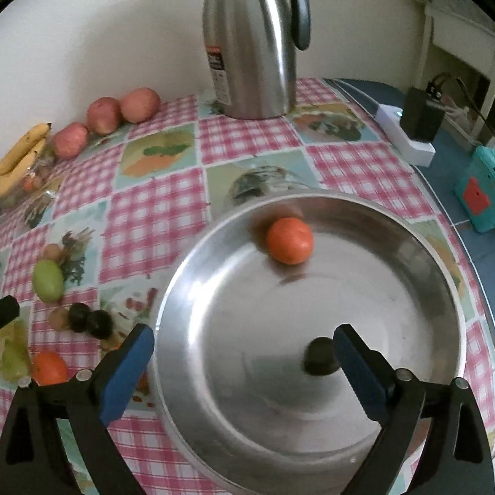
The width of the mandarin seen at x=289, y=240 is 37 millimeters.
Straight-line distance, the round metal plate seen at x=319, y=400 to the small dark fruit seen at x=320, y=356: 39 millimeters.
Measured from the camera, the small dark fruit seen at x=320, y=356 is 136 millimeters away.
